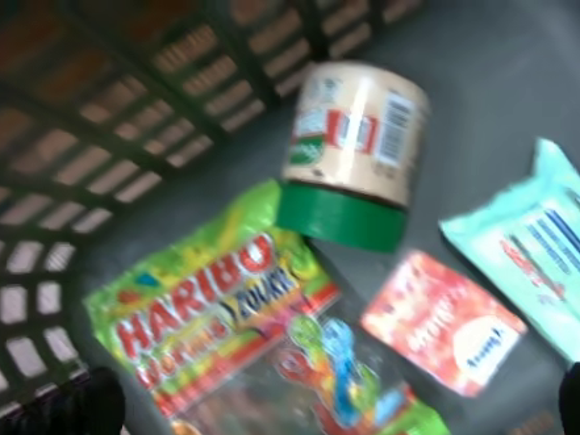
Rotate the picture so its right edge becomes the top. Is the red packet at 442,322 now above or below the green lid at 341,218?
above
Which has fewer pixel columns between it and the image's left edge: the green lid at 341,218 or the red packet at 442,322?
the green lid
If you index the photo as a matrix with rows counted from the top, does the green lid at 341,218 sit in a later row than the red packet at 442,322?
no
